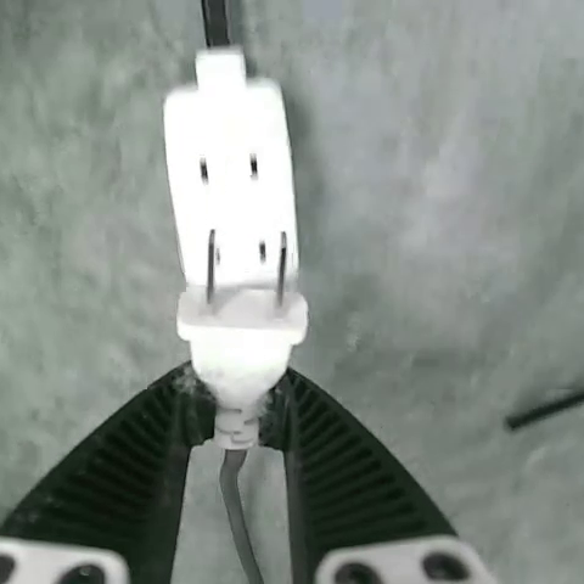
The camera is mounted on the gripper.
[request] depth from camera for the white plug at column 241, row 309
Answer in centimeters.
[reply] 12.6 centimeters
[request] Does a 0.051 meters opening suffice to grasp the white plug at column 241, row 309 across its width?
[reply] yes
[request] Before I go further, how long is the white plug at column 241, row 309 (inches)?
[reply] 3.7 inches
